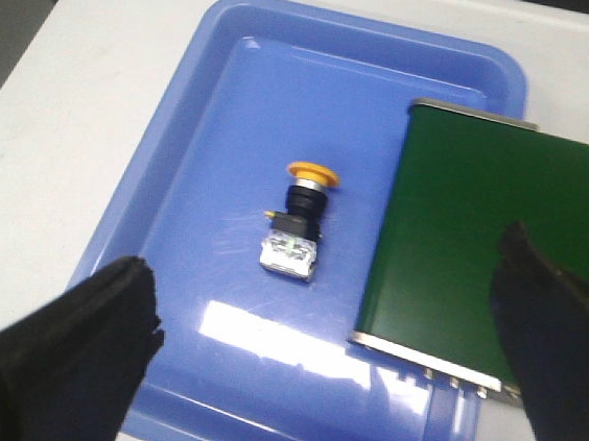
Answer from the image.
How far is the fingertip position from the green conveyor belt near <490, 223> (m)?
Around 0.21 m
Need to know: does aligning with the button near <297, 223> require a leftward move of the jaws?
Yep
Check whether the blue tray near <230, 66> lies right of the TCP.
Nope
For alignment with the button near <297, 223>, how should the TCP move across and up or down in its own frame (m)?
0.01 m to the left, 0.08 m down
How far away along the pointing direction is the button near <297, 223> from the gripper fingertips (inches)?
Around 8 in
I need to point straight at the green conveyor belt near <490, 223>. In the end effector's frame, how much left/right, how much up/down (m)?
0.10 m to the right, 0.07 m down
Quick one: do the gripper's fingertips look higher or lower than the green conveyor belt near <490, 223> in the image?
Lower
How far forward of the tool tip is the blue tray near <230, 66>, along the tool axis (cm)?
Around 35 cm
